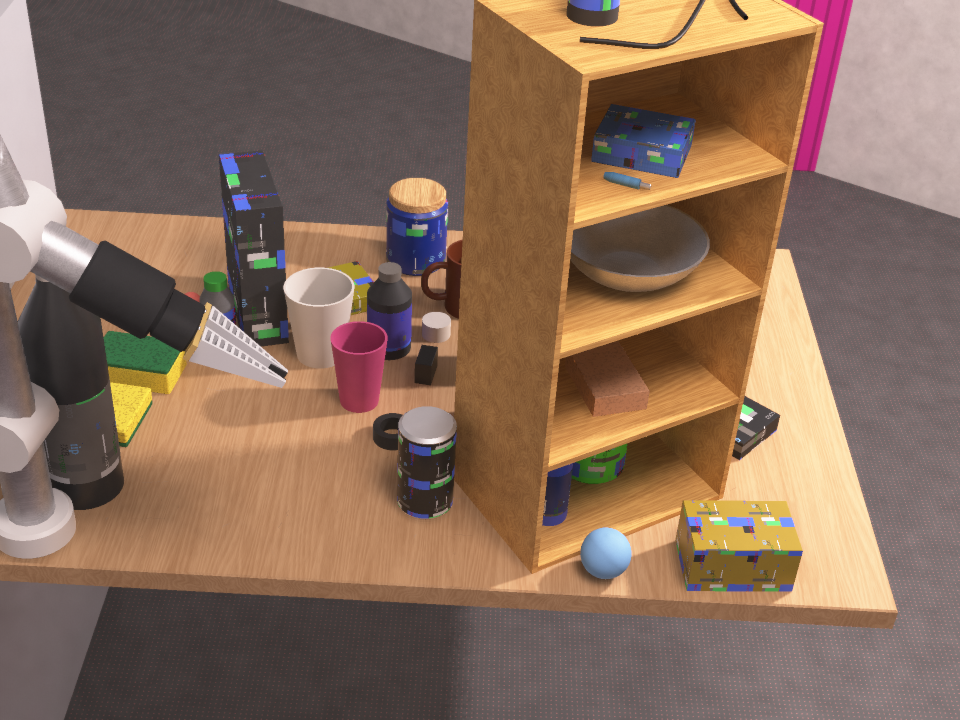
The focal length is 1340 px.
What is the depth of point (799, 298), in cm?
197.7
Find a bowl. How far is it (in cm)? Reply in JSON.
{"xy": [640, 249], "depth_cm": 147.5}
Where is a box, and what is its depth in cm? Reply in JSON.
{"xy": [737, 546], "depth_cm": 145.8}
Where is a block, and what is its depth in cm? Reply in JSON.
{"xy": [426, 365], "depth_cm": 174.6}
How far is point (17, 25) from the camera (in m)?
1.863
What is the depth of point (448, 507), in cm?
156.5
